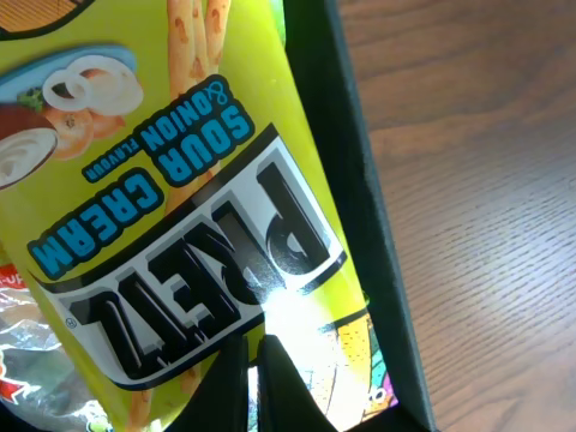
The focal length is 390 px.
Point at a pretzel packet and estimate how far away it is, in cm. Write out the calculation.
Position in the image: (112, 106)
Opposite edges: (5, 246), (315, 153)
Size in pixels = √((315 − 5)² + (246 − 153)²) = 324 px
Actual size ≈ 7.3 cm
Distance from the camera = focal length × actual size / size in pixels = 390 × 7.3 / 324 = 8.8 cm
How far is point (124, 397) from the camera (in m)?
0.092
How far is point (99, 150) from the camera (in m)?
0.082
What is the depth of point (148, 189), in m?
0.085
